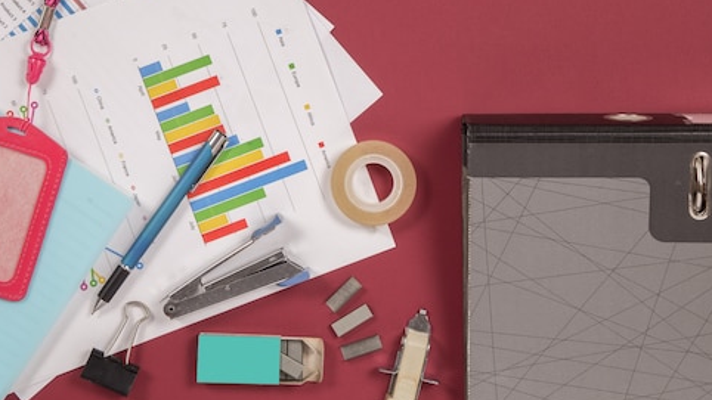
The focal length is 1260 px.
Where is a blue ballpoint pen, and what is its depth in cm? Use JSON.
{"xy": [163, 216], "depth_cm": 78.6}
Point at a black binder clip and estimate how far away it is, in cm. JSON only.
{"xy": [111, 363], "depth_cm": 79.7}
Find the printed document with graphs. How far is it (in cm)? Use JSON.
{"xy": [172, 109], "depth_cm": 79.6}
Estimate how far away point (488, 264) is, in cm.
76.5
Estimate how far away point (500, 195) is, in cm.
75.7
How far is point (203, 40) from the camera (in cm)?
79.3
